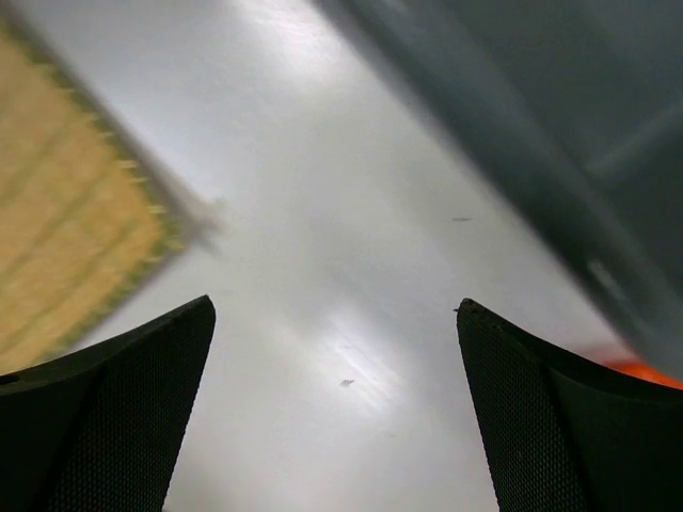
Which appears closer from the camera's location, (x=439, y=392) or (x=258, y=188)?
(x=258, y=188)

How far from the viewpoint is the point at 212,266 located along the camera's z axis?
28.0cm

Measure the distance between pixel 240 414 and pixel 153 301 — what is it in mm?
108

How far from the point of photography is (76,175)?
263 millimetres

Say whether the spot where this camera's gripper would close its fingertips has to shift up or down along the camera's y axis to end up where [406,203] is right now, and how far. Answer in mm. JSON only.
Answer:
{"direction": "up", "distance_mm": 49}

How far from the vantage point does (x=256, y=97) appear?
243mm

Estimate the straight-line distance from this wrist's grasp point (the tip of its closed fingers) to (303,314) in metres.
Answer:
0.141

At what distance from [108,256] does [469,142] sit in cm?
24.1

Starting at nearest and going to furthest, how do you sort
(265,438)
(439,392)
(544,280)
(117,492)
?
(117,492)
(544,280)
(439,392)
(265,438)

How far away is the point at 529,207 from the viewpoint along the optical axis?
0.248 metres

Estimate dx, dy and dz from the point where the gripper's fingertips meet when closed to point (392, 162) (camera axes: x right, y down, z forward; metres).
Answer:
(0.030, -0.073, 0.100)

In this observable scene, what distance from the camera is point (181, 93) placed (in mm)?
246

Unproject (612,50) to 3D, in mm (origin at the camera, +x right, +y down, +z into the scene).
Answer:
(136, -106, 216)

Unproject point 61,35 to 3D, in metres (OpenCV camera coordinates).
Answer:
(-0.168, -0.126, 0.241)

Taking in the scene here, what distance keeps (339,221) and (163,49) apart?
14.2 cm

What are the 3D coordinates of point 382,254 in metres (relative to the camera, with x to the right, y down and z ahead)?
(0.020, 0.001, 0.268)

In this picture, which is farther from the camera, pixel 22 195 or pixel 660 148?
pixel 22 195

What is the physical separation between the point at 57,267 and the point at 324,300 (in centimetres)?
18.5

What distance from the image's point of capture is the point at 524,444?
0.300 ft

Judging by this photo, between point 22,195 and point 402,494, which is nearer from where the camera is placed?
point 22,195

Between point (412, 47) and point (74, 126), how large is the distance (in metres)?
0.207

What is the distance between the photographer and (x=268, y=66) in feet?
0.780

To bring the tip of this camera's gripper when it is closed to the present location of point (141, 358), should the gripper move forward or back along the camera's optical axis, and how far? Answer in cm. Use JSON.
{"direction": "back", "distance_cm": 5.0}

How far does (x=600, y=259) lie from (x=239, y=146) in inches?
9.04

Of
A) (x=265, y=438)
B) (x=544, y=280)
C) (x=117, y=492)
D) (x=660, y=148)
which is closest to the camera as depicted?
(x=117, y=492)

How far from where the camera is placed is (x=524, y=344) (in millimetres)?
100

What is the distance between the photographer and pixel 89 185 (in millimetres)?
263
